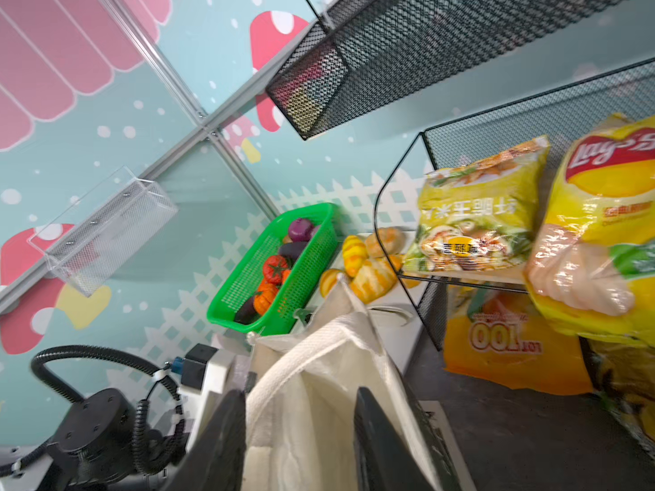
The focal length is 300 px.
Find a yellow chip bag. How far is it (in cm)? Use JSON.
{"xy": [629, 271], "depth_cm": 17.9}
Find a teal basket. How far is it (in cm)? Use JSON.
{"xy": [276, 322], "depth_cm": 62.1}
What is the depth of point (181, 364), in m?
0.303
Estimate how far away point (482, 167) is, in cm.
32.4
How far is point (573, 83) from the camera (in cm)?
34.3
